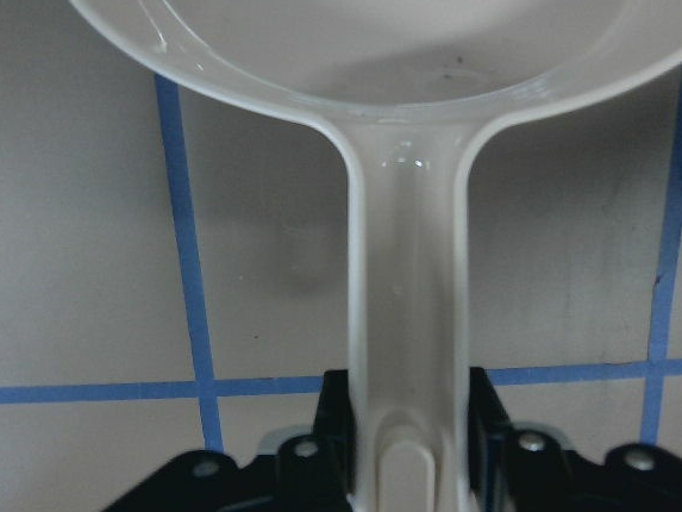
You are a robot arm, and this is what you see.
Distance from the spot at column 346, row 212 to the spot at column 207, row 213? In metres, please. roughly 0.066m
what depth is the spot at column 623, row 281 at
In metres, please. It's 0.274m away.
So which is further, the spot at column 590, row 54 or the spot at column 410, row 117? The farther one is the spot at column 590, row 54.
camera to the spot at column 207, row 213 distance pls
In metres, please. That's 0.268m.
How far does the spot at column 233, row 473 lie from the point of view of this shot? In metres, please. The spot at column 233, row 473 sits about 0.102m away.
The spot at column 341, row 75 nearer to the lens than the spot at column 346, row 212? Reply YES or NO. YES
